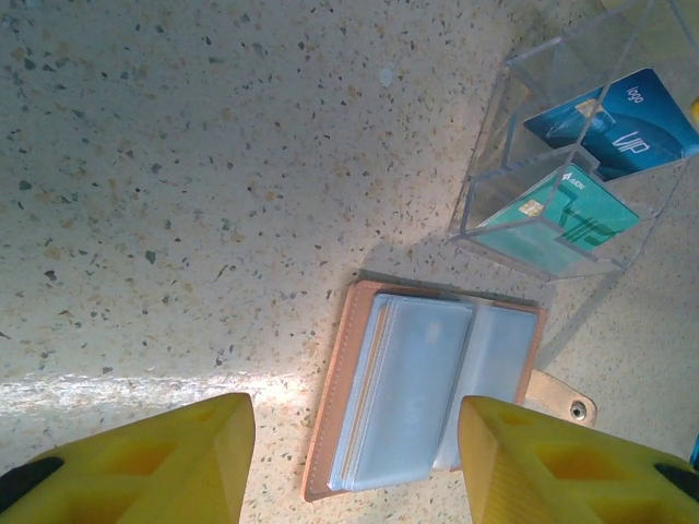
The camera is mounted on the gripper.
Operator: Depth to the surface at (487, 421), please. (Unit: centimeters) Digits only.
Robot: 7.5
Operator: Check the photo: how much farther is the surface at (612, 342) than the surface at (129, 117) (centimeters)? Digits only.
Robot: 22.9
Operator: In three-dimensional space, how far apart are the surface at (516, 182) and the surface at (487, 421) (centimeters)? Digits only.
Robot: 17.2
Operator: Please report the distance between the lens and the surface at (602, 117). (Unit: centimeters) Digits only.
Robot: 19.6
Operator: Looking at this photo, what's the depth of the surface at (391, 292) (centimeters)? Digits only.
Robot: 19.8
